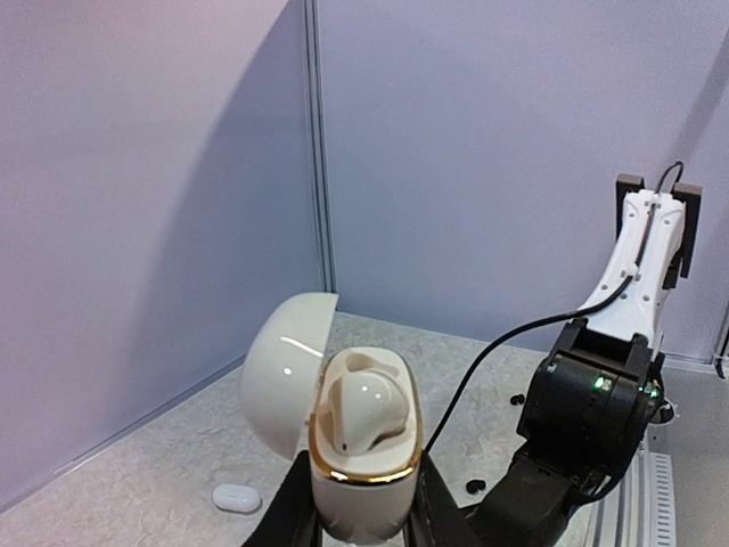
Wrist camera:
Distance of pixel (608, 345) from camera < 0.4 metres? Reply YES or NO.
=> YES.
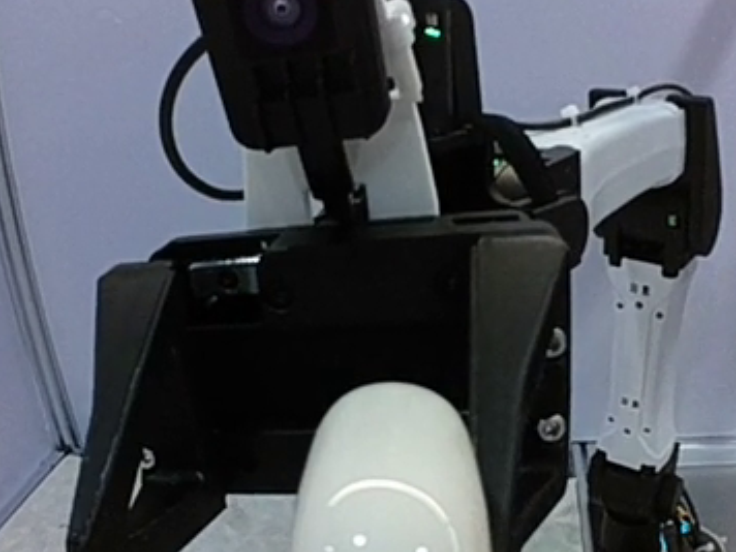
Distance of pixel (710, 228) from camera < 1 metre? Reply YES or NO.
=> YES.
